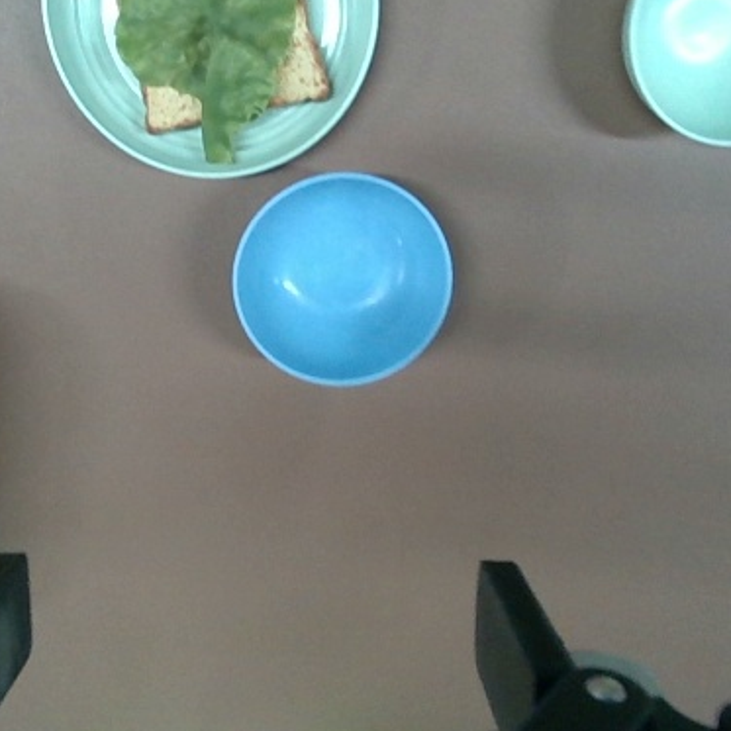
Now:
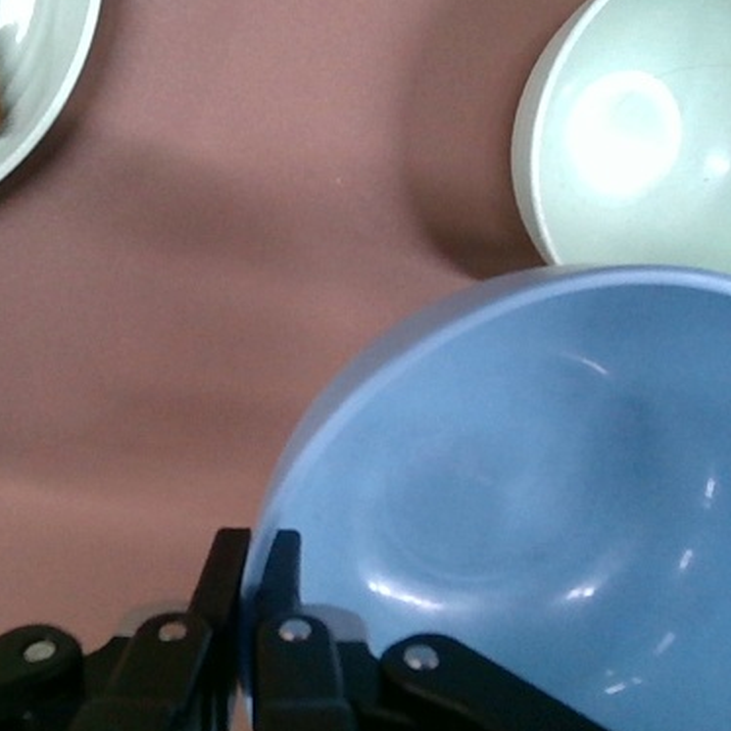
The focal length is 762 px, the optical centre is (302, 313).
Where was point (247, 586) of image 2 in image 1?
on the gripper
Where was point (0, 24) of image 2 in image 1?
[323, 39]
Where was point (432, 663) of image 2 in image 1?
on the gripper
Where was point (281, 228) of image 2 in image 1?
[487, 124]
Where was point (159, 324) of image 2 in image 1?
[422, 193]
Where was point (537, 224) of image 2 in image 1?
[641, 90]
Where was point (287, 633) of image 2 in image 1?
on the gripper
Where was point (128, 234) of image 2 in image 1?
[399, 142]
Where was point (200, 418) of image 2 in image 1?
[452, 247]
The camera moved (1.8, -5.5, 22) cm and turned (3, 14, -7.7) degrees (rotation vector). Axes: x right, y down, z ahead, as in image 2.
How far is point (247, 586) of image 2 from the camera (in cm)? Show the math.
Same point in image 1: it moves with the camera, so can't triangulate
Depth by eye ~ 13.7 cm
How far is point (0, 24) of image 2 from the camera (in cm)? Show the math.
Same point in image 1: (323, 39)
Lens distortion: small
Corrected for the turn = (323, 39) rotated by (-3, -14, 7.7) degrees = (170, 72)
Shift in x = 170 - 0 = 170 px
Pixels from centre = 170 - 302 = -132 px
Depth = (focal length * move right - pixels from centre * move ahead) / shift = (762 * 1.8 - (-132) * 22) / 170 = (1371.6 - (-2904)) / 170 = 4275.6 / 170 = 25.2 cm
